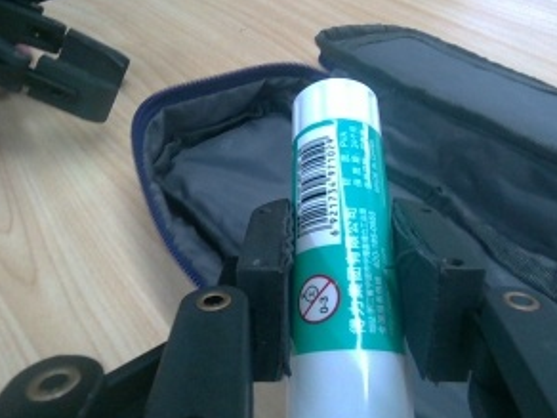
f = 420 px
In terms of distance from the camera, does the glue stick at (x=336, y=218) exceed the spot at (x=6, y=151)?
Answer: No
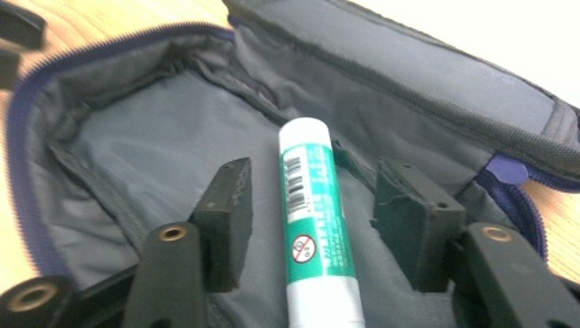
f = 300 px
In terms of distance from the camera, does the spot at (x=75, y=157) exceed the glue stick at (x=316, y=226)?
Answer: Yes
